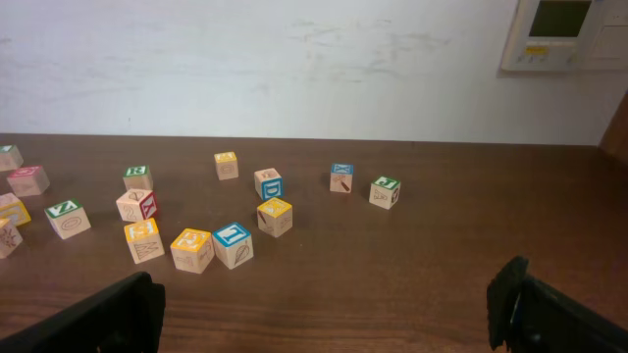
**Question:** How far off is the spot at pixel <112, 262> from whoever took this picture (m)? Just the number.
**Answer:** 0.339

**Question:** Which has the larger distance to the camera, the spot at pixel <286, 90> or the spot at pixel <257, 279>?
**Answer:** spot at pixel <286, 90>

**Question:** If I'm looking through this camera, how far away is the spot at pixel <105, 83> (m)? Just the number.
**Answer:** 0.592

**Question:** Does the spot at pixel <477, 78> appear deeper in the image than the spot at pixel <522, 198>?
**Answer:** Yep.

**Question:** Distance from camera to the spot at pixel <145, 178>: does it exceed 0.19 metres?
**Answer:** Yep.

**Question:** Determine the distance from the spot at pixel <145, 178> to the spot at pixel <286, 90>. In m, please. Just the number.
**Answer:** 0.292

**Question:** How far is the spot at pixel <477, 78> from the spot at pixel <105, 83> (m)? Just the number.
**Answer:** 0.694

**Question:** What's the spatial distance between the spot at pixel <112, 262> and the spot at pixel <257, 279> (m)? Just the number.
**Answer:** 0.161

